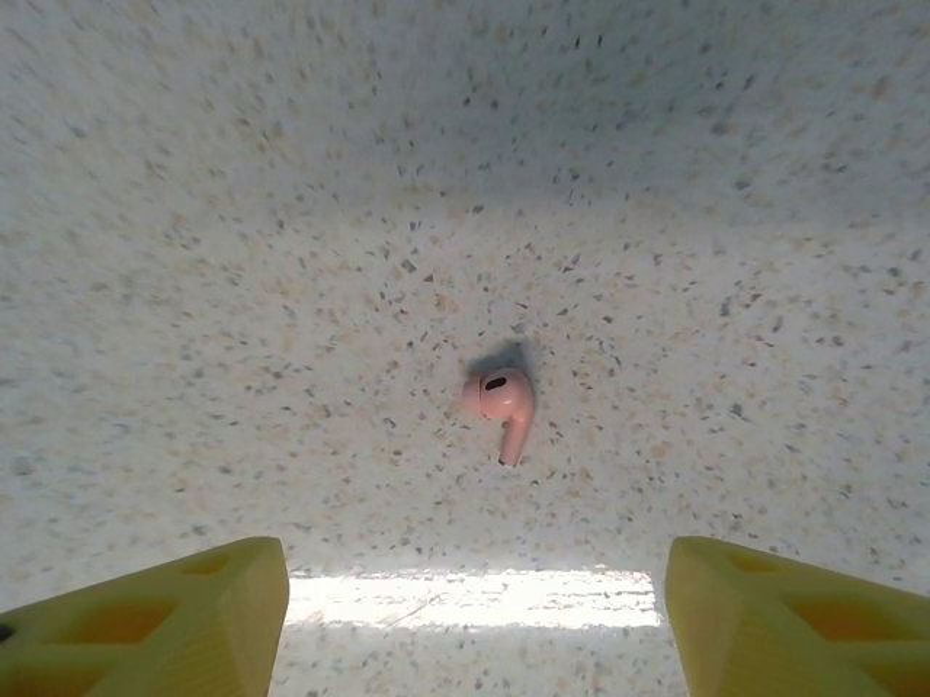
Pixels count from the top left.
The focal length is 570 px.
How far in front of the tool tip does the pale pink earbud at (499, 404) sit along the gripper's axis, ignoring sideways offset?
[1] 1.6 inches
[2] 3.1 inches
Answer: [2]
